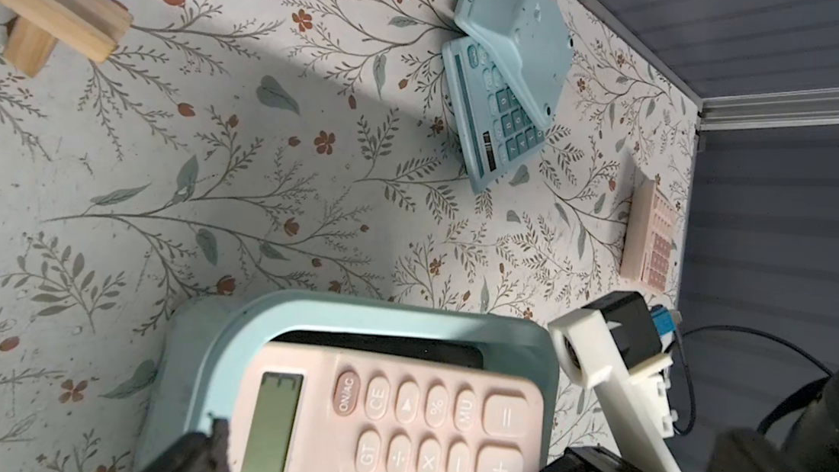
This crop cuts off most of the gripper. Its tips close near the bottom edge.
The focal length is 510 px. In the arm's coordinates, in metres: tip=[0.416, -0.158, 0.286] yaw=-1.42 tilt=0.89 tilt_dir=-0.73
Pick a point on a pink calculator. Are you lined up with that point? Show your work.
Pink calculator: at (383, 450)
Going straight down, the gripper lands at: (223, 330)
Gap right in the picture ≈ 0.061 m
Gap up in the picture ≈ -0.056 m
Picture right, in the arm's axes = (cos(yaw), sin(yaw)) = (cos(-1.42), sin(-1.42)) = (0.150, -0.989)
Picture up, in the arm's axes = (-sin(yaw), cos(yaw)) = (0.989, 0.150)
Move = gap right * picture right + gap up * picture up = 0.061 * (0.150, -0.989) + (-0.056) * (0.989, 0.150) = (-0.046, -0.069) m
New position = tip + move = (0.416, -0.158) + (-0.046, -0.069) = (0.370, -0.227) m
Length of the move = sqrt((-0.046)^2 + (-0.069)^2) = 0.083 m
Lined up (within 0.02 m)? 0.083 >= 0.02, so no
